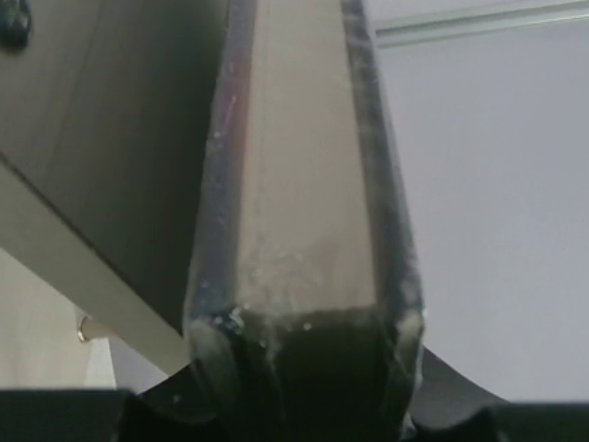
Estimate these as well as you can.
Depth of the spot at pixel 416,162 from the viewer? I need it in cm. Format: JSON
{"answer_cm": 71.6}
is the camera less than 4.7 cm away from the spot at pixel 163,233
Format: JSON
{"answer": false}
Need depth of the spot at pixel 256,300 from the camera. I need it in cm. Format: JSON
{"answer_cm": 5.0}
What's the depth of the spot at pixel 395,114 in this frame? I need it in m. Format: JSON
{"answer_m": 0.713}
